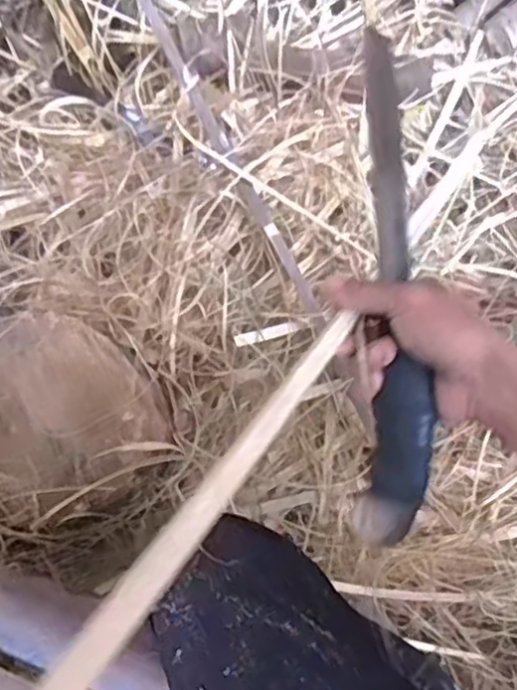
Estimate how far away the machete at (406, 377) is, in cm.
45.7
